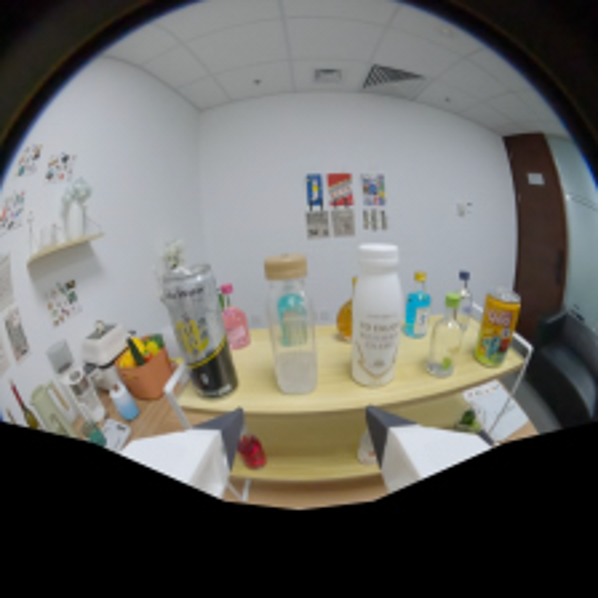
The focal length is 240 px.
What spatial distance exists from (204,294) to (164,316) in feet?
4.447

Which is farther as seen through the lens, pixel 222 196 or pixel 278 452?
pixel 222 196

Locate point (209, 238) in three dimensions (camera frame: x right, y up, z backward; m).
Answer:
(-0.819, 0.565, -1.976)

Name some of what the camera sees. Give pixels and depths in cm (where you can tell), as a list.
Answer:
- white bottle [375,316]: 21.0 cm
- clear bottle [292,327]
- tall can [198,335]: 20.7 cm
- yellow can [495,329]: 20.4 cm
- wall posters [345,204]: 185.0 cm

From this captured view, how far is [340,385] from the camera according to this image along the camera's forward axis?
0.248 m

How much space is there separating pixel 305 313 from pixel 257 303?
2002 mm

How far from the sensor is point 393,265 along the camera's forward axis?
200 millimetres

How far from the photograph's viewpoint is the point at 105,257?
2.600 feet

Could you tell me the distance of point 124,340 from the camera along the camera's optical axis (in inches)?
27.60

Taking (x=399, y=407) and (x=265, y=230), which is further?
(x=265, y=230)

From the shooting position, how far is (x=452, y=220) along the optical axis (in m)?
1.829

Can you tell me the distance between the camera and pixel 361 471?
0.277 meters

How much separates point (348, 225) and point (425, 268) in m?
0.871

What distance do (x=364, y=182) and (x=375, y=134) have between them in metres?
0.512

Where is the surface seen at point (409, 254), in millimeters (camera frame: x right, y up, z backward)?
(1028, 425, -1973)

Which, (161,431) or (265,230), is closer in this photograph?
(161,431)

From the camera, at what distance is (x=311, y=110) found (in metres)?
1.555

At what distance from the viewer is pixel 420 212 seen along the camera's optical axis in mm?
1831
